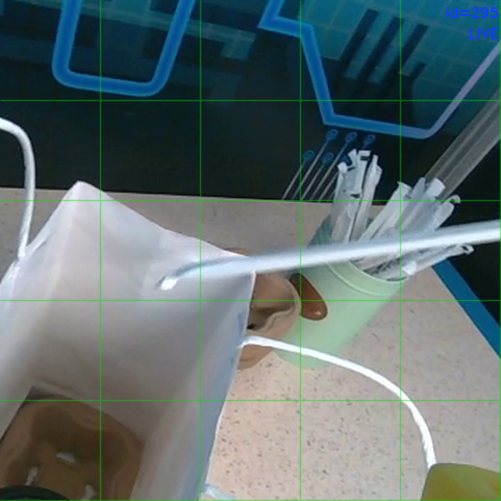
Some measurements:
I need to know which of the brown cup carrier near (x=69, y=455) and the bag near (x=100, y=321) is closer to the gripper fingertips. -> The bag
